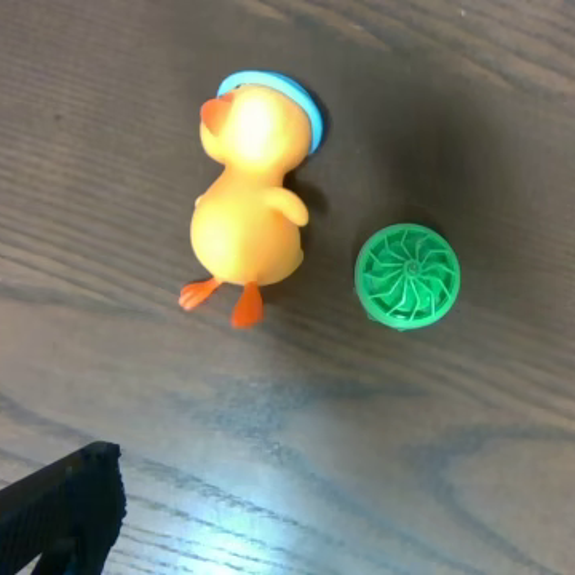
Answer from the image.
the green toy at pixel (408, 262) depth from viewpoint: 24.9 cm
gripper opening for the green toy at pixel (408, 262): 5.0 cm
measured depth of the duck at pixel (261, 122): 23.6 cm
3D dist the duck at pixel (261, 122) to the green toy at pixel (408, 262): 9.4 cm
